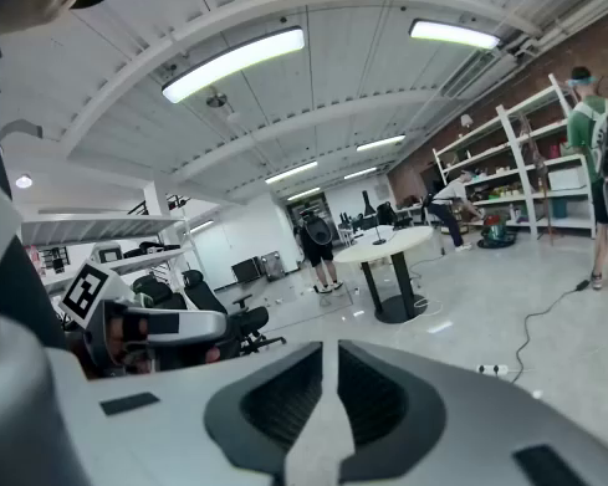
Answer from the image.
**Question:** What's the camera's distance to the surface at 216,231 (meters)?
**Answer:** Roughly 5.647 m from the viewpoint.

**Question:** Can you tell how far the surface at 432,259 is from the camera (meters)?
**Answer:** That's 2.582 m.

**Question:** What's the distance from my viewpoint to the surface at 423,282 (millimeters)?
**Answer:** Its depth is about 1990 mm.

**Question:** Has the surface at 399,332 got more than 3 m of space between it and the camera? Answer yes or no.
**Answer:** No.

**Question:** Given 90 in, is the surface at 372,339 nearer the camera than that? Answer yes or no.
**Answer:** Yes.

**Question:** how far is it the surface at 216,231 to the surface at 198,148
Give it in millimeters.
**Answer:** Around 3370 mm.

